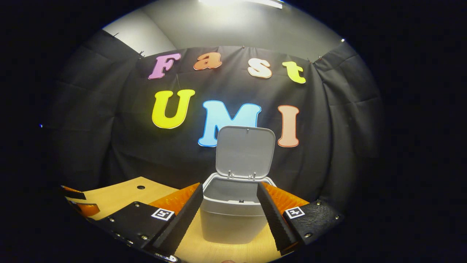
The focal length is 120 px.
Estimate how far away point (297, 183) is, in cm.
64.6
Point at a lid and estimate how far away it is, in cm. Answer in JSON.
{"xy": [245, 143], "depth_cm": 40.0}
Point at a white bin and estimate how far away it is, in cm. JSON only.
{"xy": [234, 221], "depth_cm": 20.8}
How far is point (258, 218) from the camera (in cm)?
20.5
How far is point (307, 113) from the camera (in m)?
0.700
